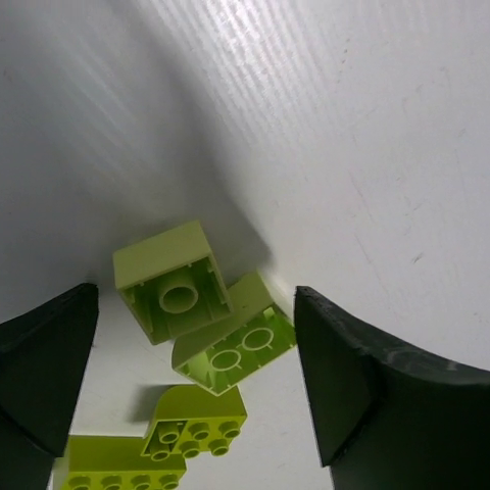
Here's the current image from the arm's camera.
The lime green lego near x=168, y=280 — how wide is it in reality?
3.1 centimeters.

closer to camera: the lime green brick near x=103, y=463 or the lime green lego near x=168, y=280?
The lime green lego.

